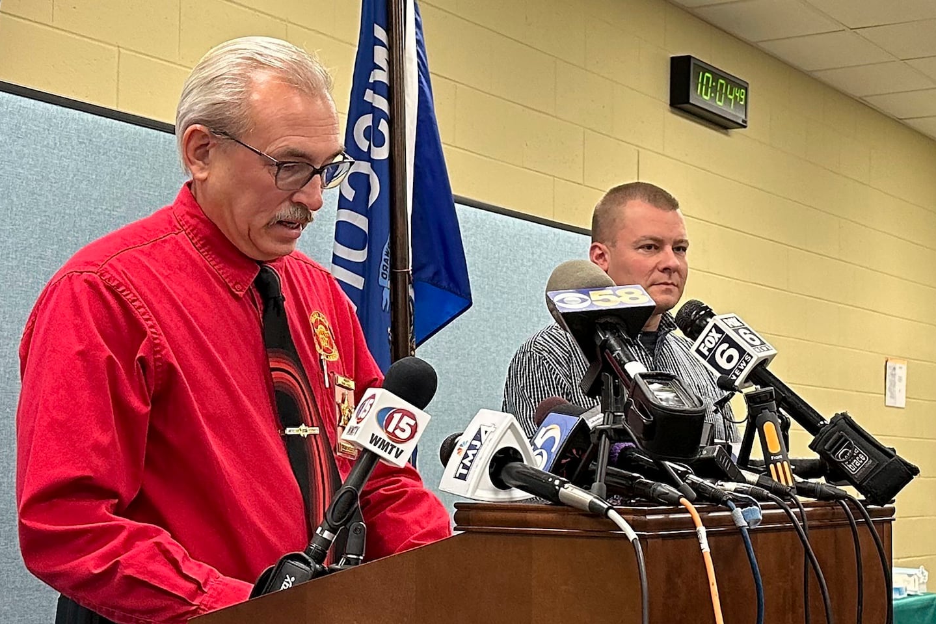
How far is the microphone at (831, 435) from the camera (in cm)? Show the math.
Opposite edges: (675, 321), (898, 493)
Actual span across the view: about 27.8 cm
Span in pixels = sqrt((898 - 675)^2 + (493 - 321)^2) = 282 px
Focal length: about 1240 px
Distance from the camera = focal length * actual span / span in pixels = 1240 * 27.8 / 282 = 122.2 cm
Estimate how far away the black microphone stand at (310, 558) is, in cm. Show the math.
Opposite edges: (251, 599), (364, 521)
Actual span across the view: about 12.0 cm
Span in pixels = sqrt((364 - 251)^2 + (599 - 521)^2) = 137 px
Distance from the camera = focal length * actual span / span in pixels = 1240 * 12.0 / 137 = 108.6 cm
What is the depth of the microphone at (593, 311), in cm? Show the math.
Opposite edges: (585, 259), (586, 394)
Actual span across the view: about 12.4 cm
Span in pixels = sqrt((586 - 585)^2 + (394 - 259)^2) = 135 px
Distance from the camera = focal length * actual span / span in pixels = 1240 * 12.4 / 135 = 113.9 cm
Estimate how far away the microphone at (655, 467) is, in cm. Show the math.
Opposite edges: (608, 454), (696, 493)
Actual span across the view: about 8.1 cm
Span in pixels = sqrt((696 - 608)^2 + (493 - 454)^2) = 96 px
Distance from the camera = focal length * actual span / span in pixels = 1240 * 8.1 / 96 = 104.6 cm
